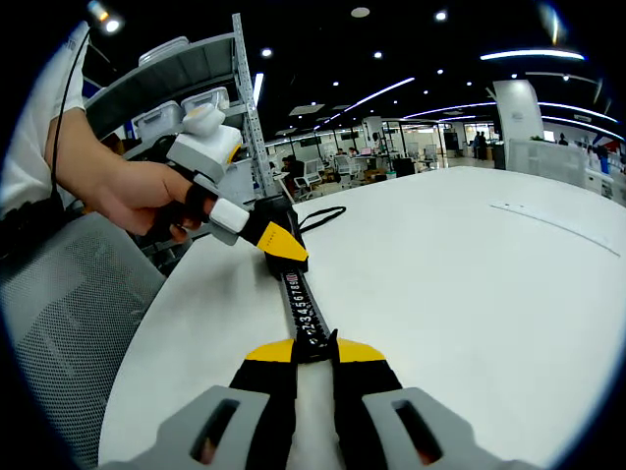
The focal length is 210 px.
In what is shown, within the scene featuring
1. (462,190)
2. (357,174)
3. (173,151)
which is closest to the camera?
(173,151)

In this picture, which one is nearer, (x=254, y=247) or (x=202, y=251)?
(x=254, y=247)

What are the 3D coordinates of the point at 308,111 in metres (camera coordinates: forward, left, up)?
(4.912, 0.144, 3.333)

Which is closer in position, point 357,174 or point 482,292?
point 482,292

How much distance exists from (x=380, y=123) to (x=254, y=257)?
6182mm

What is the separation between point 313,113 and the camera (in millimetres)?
5136

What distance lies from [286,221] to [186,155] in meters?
0.131

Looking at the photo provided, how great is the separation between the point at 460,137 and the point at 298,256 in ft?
23.663

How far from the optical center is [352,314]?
0.482ft

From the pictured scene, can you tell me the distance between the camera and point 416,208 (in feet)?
1.108

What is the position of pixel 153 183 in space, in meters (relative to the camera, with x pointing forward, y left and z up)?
(0.153, 0.153, 0.051)

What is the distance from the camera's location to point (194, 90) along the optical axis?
1.169m

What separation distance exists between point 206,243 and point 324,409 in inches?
18.36

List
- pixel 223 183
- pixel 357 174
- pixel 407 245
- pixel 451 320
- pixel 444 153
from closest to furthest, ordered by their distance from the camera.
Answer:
pixel 451 320
pixel 407 245
pixel 223 183
pixel 357 174
pixel 444 153

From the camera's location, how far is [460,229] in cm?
22.4

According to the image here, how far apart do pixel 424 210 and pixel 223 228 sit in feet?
1.009

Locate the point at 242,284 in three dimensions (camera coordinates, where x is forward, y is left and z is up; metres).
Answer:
(0.229, 0.083, -0.058)

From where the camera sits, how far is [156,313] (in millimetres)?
197

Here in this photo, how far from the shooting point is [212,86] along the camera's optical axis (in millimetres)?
1208

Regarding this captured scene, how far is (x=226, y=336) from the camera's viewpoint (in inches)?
5.84

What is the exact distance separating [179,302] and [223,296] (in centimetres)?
7.2

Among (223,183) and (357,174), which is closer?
(223,183)

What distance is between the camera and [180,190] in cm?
16.8
